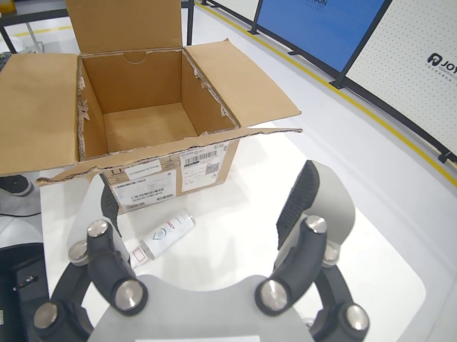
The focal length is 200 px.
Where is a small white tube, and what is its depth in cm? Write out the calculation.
Position in the image: (165, 234)
Opposite edges: (153, 230), (167, 248)
Span in pixels = sqrt((167 - 153)**2 + (248 - 230)**2) = 23 px
True span ~ 3.9 cm
Depth = focal length * true span / span in pixels = 200 * 3.9 / 23 = 33.9 cm
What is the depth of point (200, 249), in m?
0.33
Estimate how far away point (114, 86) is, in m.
0.46
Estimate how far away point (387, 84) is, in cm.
173.7
